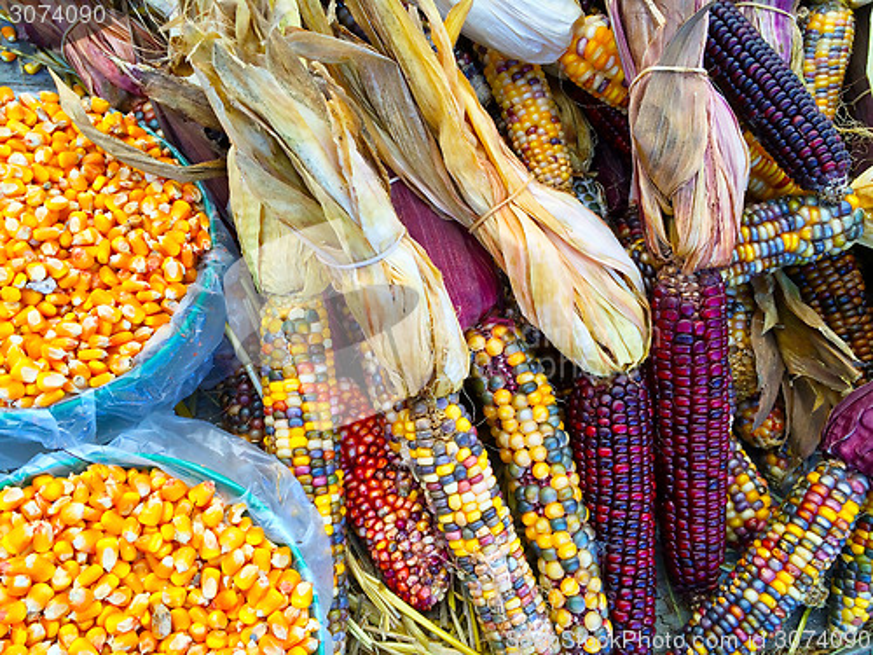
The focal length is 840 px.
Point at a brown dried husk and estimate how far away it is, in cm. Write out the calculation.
Pixel: (798, 362)
Edges: (776, 273), (818, 444)
Span in pixels = √((818 - 776)² + (444 - 273)²) = 176 px
Physical span ≈ 10.6 cm
Depth = focal length × physical span / span in pixels = 840 × 10.6 / 176 = 50.6 cm
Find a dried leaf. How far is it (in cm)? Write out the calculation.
Pixel: (128, 149)
Edges: (49, 72), (222, 175)
Span in pixels = √((222 - 49)² + (175 - 72)²) = 201 px
Physical span ≈ 9.9 cm
Depth = focal length × physical span / span in pixels = 840 × 9.9 / 201 = 41.4 cm
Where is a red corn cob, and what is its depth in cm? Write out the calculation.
Pixel: (690, 423)
Edges: (690, 276), (694, 598)
Span in pixels = √((694 - 690)² + (598 - 276)²) = 322 px
Physical span ≈ 17.0 cm
Depth = focal length × physical span / span in pixels = 840 × 17.0 / 322 = 44.3 cm
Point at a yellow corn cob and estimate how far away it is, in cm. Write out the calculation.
Pixel: (529, 117)
Edges: (494, 51), (564, 189)
Span in pixels = √((564 - 494)² + (189 - 51)²) = 155 px
Physical span ≈ 8.8 cm
Depth = focal length × physical span / span in pixels = 840 × 8.8 / 155 = 47.7 cm
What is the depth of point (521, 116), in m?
0.478
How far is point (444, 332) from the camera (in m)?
0.399
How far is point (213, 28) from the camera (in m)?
0.351
